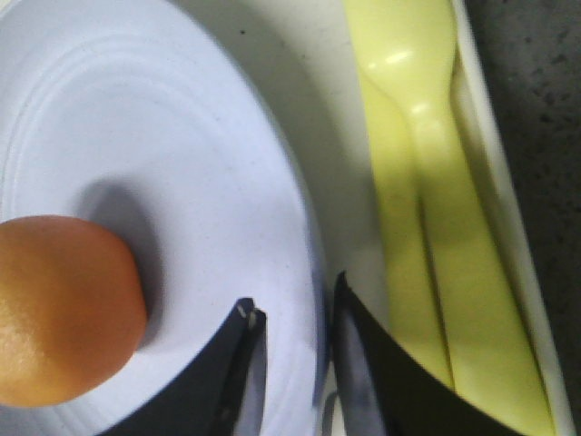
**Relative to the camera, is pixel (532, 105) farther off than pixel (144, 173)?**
No

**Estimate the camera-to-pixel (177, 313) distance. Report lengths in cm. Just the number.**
17.8

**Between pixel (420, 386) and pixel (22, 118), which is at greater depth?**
pixel (22, 118)

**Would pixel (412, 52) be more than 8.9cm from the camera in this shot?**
Yes

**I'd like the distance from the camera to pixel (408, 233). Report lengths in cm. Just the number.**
12.7

